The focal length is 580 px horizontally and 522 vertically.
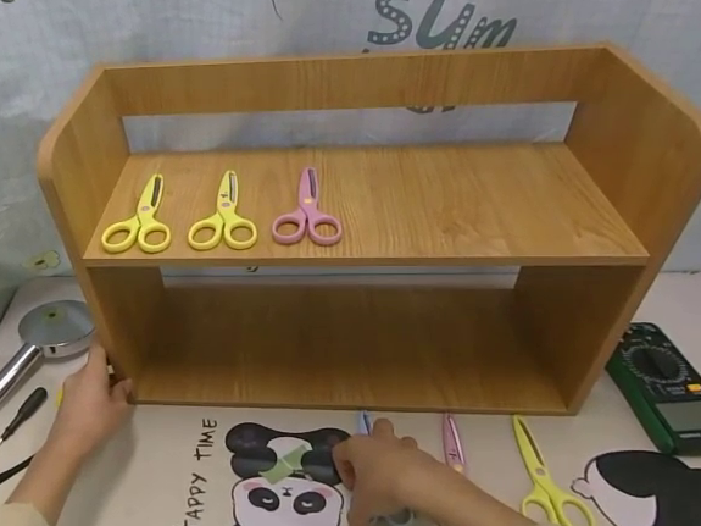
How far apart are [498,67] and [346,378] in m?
0.404

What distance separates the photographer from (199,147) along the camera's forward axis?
2.075 feet

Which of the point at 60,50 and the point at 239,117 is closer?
the point at 60,50

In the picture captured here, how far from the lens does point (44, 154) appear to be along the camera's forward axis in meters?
0.421

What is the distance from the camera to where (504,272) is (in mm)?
837

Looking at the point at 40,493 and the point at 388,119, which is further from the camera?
the point at 388,119

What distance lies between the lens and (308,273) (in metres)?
0.834

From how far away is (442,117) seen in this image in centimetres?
66.6

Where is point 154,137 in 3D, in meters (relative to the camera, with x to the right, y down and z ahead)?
(-0.224, -0.160, 0.638)

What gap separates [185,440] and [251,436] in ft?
0.237

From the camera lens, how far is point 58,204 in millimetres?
442

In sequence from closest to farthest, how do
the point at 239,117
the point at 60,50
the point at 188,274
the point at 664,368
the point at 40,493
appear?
1. the point at 40,493
2. the point at 60,50
3. the point at 239,117
4. the point at 664,368
5. the point at 188,274

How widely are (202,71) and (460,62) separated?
251 millimetres

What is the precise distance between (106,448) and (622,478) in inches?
20.59

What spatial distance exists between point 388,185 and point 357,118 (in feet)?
0.380

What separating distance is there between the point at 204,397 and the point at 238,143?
0.327 meters

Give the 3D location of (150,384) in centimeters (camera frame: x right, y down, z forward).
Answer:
(-23.3, 15.9, 66.8)

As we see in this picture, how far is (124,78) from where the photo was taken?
549mm

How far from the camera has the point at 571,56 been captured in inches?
23.13

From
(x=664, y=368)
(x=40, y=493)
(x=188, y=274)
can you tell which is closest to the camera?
(x=40, y=493)

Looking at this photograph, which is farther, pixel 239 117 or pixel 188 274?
pixel 188 274

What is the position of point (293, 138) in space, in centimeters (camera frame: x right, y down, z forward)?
(-6.6, -16.0, 67.0)

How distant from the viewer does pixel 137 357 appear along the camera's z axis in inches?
27.16
